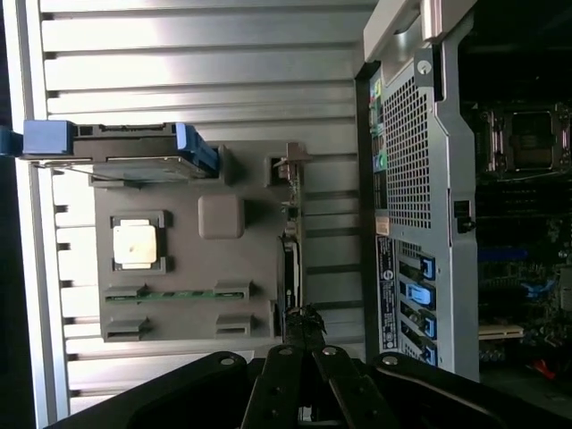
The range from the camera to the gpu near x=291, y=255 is 30 centimeters.
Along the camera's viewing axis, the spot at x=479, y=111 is 36 centimeters out.
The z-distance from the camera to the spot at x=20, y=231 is 37 centimeters.
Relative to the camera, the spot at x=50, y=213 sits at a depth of 37 centimeters.
